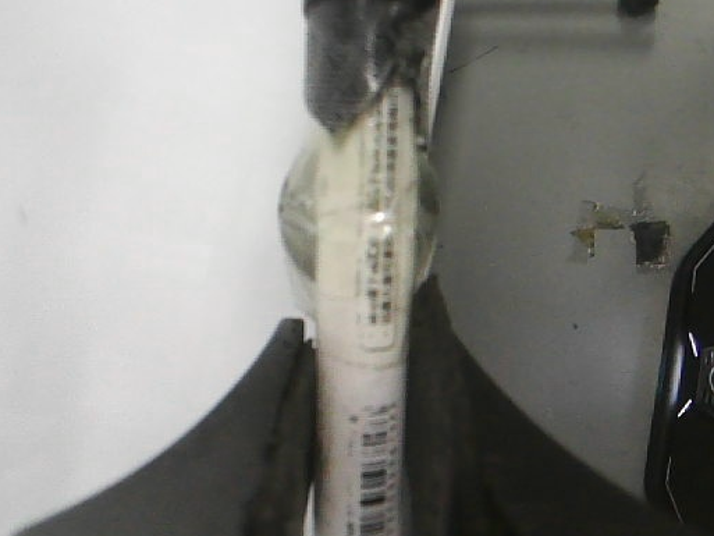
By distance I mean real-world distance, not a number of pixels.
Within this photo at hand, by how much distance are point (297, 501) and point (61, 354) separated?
239 millimetres

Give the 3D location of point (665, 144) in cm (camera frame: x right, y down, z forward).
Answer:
(48.6, -19.5, 106.3)

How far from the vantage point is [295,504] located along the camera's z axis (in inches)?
3.72

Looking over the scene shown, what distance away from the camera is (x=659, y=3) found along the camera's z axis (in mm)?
1107

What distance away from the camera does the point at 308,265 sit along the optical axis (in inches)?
4.44

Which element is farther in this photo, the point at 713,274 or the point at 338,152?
the point at 713,274

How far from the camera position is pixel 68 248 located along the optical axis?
30.3cm

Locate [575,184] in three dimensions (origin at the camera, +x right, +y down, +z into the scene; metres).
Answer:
(0.354, -0.135, 1.096)

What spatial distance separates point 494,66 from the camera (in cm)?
118.4

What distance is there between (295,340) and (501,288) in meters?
1.015

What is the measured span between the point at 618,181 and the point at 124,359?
0.935 meters

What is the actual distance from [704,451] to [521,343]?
0.988ft

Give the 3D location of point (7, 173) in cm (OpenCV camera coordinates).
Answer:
(-14.6, -4.0, 28.7)

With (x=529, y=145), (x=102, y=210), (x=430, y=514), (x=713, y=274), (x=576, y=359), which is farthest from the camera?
(x=529, y=145)

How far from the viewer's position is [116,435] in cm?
31.9

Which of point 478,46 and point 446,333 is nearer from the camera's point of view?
point 446,333

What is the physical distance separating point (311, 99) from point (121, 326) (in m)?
0.241

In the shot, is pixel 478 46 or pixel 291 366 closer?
pixel 291 366

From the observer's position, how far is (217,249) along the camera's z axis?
34.2 cm

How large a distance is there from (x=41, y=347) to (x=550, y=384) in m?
0.874

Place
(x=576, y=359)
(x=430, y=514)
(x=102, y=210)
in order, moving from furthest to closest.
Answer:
1. (x=576, y=359)
2. (x=102, y=210)
3. (x=430, y=514)

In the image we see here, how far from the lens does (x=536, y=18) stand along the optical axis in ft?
3.859

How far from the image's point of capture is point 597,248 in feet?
3.495
